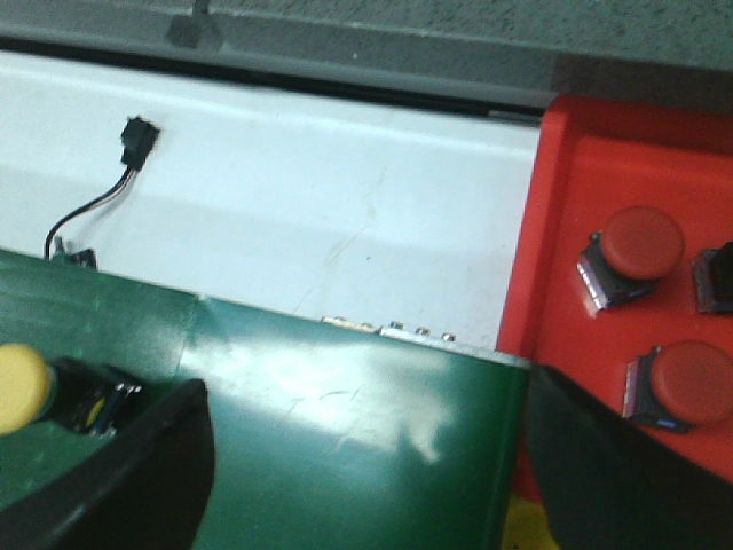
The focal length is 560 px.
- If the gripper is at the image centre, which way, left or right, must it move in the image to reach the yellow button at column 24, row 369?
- left
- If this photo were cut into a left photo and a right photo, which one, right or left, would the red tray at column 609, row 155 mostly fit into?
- right
